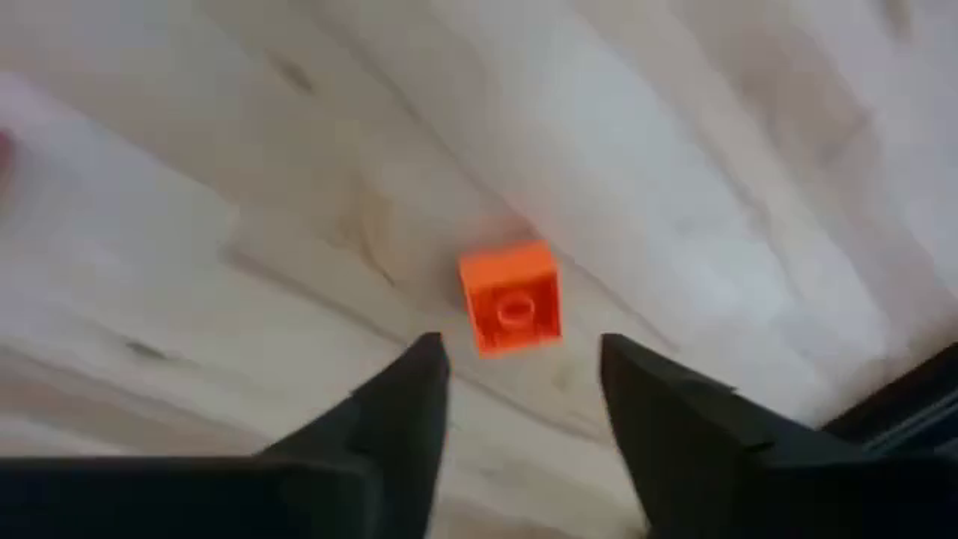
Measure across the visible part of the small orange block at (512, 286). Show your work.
Physical size ≈ 3.9 cm
Opposite edges: (503, 247), (526, 348)
Size in pixels = sqrt((526 - 503)^2 + (348 - 247)^2) = 104 px
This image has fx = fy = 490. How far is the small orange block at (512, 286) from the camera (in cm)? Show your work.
Depth = focal length * physical size / size in pixels = 490 * 3.9 / 104 = 18.4 cm
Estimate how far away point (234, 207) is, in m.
0.156
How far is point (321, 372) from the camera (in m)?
0.205
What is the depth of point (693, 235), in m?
0.199
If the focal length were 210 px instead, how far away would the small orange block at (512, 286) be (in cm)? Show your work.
Depth = focal length * physical size / size in pixels = 210 * 3.9 / 104 = 7.9 cm
